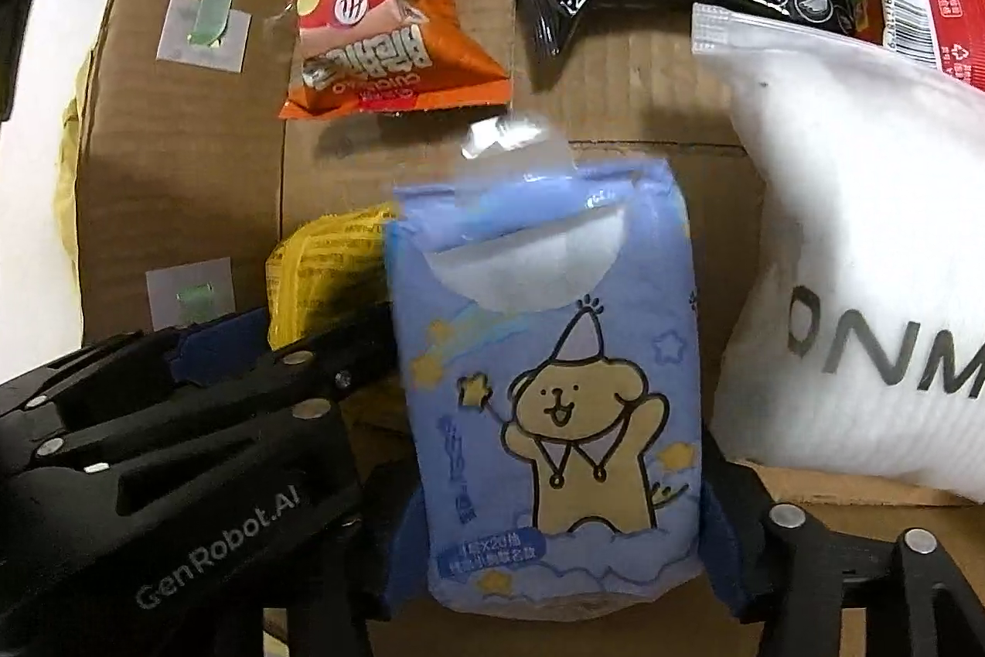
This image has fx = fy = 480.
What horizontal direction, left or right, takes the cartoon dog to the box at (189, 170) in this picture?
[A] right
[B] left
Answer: B
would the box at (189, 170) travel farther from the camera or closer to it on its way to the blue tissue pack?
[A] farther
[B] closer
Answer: B
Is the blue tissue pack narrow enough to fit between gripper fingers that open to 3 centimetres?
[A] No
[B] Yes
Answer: A
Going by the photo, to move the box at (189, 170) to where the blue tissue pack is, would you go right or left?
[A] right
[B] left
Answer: A
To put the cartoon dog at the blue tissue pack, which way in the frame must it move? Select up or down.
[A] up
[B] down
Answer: A
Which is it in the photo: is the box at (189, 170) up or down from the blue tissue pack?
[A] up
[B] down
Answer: A
